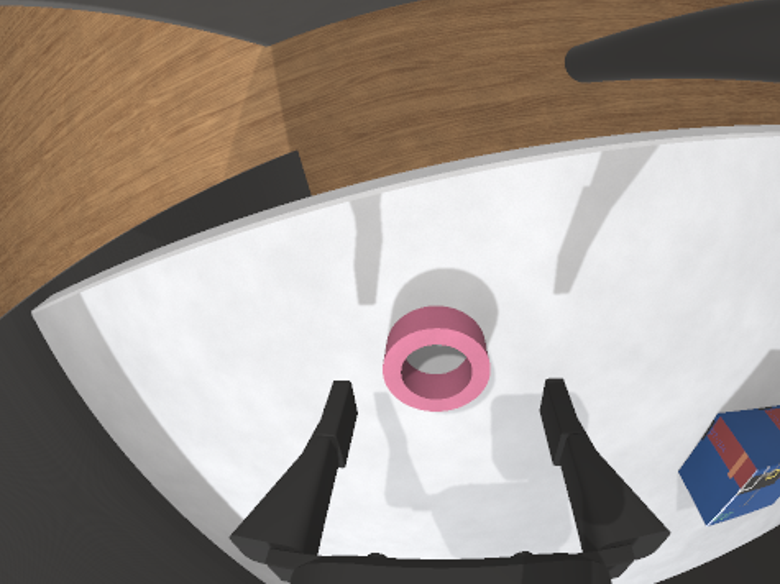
**Question:** Give me the side offset to the roll of tape at 435,386, measured from the fingertips. (Unit: metres)
**Answer:** 0.006 m left

**Question:** Does the box at 744,461 appear on the left or right relative to the tool tip?
**Answer:** right

**Question:** Is point 573,238 on the gripper's line, within 0.05 m? Reply YES or NO.
**Answer:** NO

**Question:** By how much, and which way, is point 462,515 off to the side of the gripper? (Unit: metres)
**Answer:** 0.011 m right

**Question:** Q: in the end effector's frame, how should the end effector translate to align with point 105,399? (Unit: metres)
**Answer:** 0.256 m left; 0.057 m down

